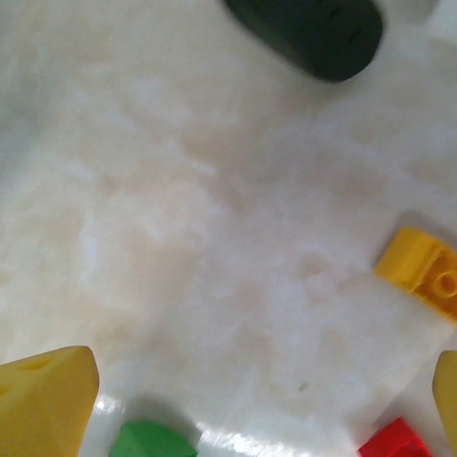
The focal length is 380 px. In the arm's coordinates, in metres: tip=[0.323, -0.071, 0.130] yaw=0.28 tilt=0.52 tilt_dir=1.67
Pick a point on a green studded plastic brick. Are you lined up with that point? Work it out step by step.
Green studded plastic brick: pixel (142, 438)
Going straight down, the gripper lands at: (244, 303)
Gap right in the image ≈ -0.051 m
Gap up in the image ≈ -0.066 m
Image right, in the arm's axes = (cos(yaw), sin(yaw)) = (cos(0.28), sin(0.28)) = (0.961, 0.276)
Image up, in the arm's axes = (-sin(yaw), cos(yaw)) = (-0.276, 0.961)
Move = gap right × image right + gap up × image up = -0.051 × (0.961, 0.276) + (-0.066) × (-0.276, 0.961) = (-0.031, -0.078) m
Target = tip + move = (0.323, -0.071) + (-0.031, -0.078) = (0.292, -0.149) m
Distance to move = √((-0.031)² + (-0.078)²) = 0.084 m
Lined up (within 0.02 m)? 0.084 ≥ 0.02, so no
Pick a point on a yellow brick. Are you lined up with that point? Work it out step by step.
Yellow brick: pixel (417, 264)
Going straight down, the gripper lands at: (244, 303)
Gap right in the image ≈ 0.090 m
Gap up in the image ≈ 0.022 m
Image right, in the arm's axes = (cos(yaw), sin(yaw)) = (cos(0.28), sin(0.28)) = (0.961, 0.276)
Image up, in the arm's axes = (-sin(yaw), cos(yaw)) = (-0.276, 0.961)
Move = gap right × image right + gap up × image up = 0.090 × (0.961, 0.276) + 0.022 × (-0.276, 0.961) = (0.080, 0.046) m
Target = tip + move = (0.323, -0.071) + (0.080, 0.046) = (0.403, -0.025) m
Distance to move = √(0.080² + 0.046²) = 0.092 m
Lined up (within 0.02 m)? 0.092 ≥ 0.02, so no
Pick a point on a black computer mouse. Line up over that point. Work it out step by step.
Black computer mouse: pixel (328, 37)
Going straight down, the gripper lands at: (244, 303)
Gap right in the image ≈ 0.042 m
Gap up in the image ≈ 0.140 m
Image right, in the arm's axes = (cos(yaw), sin(yaw)) = (cos(0.28), sin(0.28)) = (0.961, 0.276)
Image up, in the arm's axes = (-sin(yaw), cos(yaw)) = (-0.276, 0.961)
Move = gap right × image right + gap up × image up = 0.042 × (0.961, 0.276) + 0.140 × (-0.276, 0.961) = (0.002, 0.146) m
Target = tip + move = (0.323, -0.071) + (0.002, 0.146) = (0.325, 0.075) m
Distance to move = √(0.002² + 0.146²) = 0.146 m
Lined up to begin with (within 0.02 m)? 0.146 ≥ 0.02, so no
